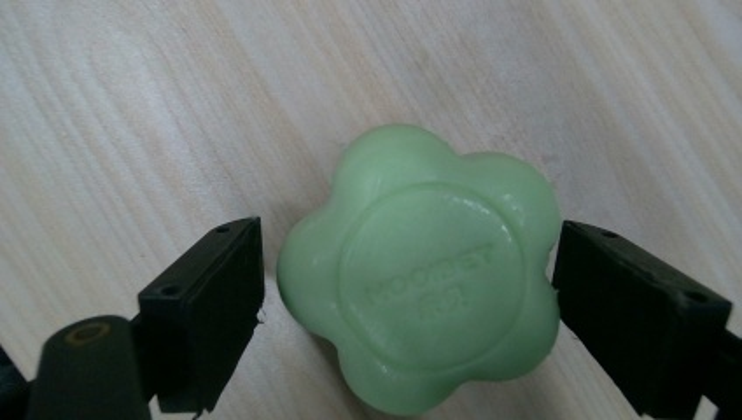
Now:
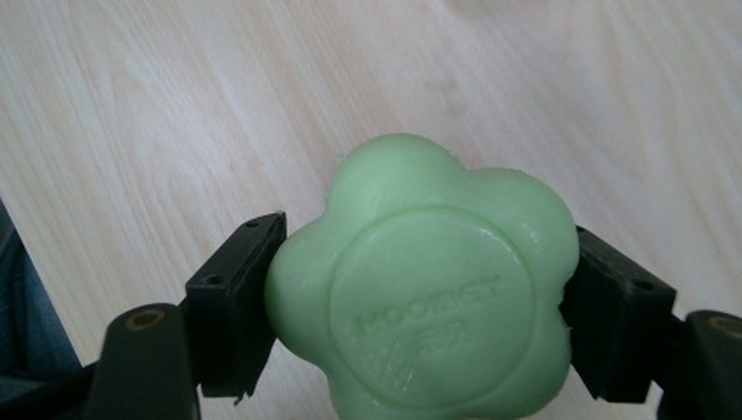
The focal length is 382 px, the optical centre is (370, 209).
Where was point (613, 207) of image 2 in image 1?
[718, 64]
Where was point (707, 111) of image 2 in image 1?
out of view
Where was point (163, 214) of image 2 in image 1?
[89, 109]
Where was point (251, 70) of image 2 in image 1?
out of view
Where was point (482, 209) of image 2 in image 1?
moved
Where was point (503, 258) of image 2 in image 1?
moved
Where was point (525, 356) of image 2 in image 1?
moved
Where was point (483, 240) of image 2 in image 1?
moved
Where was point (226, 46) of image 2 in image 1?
out of view
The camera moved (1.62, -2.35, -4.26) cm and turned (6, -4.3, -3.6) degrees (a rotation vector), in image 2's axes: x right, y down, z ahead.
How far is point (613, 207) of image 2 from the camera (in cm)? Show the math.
Same point in image 1: (718, 64)
Lens distortion: small
Corrected for the turn = (718, 64) rotated by (-6, 4.3, 3.6) degrees = (770, 123)
Parallax in x = 770 - 613 = 157 px
Pixels from centre = 770 - 370 = 400 px
Depth = (focal length * move right - pixels from centre * move ahead) / parallax = (382 * 1.62 - 400 * (-4.26)) / 157 = (618.84 - (-1704)) / 157 = 2322.84 / 157 = 14.8 cm
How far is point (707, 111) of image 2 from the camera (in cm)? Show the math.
Same point in image 1: out of view, so can't triangulate
Depth by eye ≈ 14.8 cm
